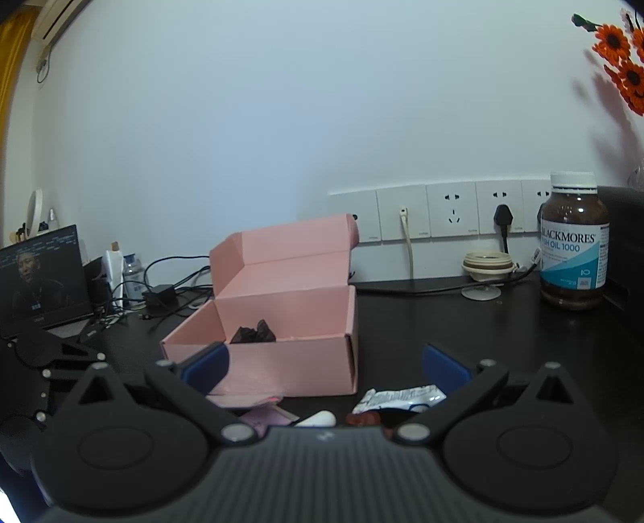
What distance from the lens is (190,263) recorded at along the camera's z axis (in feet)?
2.171

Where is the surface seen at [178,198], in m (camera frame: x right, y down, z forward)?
(-0.342, -0.176, 0.629)

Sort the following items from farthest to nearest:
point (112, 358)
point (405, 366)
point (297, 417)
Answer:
point (112, 358), point (405, 366), point (297, 417)

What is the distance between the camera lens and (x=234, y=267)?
0.418 m

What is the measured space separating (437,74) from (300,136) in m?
0.277

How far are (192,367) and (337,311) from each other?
0.251 meters

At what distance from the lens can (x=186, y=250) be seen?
2.156ft

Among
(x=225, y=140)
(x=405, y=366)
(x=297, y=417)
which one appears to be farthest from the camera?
(x=225, y=140)

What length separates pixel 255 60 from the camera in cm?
49.0

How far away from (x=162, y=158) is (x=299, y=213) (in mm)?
397

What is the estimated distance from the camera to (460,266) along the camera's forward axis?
475 mm

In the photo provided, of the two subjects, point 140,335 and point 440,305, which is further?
point 140,335

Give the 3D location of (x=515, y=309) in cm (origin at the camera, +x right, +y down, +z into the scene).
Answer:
(24.0, 4.5, 31.5)

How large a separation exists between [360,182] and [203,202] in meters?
0.349

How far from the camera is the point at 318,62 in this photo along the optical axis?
1.500 feet

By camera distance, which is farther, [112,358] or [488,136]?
[488,136]

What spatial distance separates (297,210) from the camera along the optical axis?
0.547 m

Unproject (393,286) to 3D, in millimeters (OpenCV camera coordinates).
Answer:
(114, 21, 478)

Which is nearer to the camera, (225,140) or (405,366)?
(405,366)

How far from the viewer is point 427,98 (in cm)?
42.1

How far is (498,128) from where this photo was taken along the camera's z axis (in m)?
0.396

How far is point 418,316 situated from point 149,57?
2.980 feet

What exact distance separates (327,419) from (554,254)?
31.1 cm
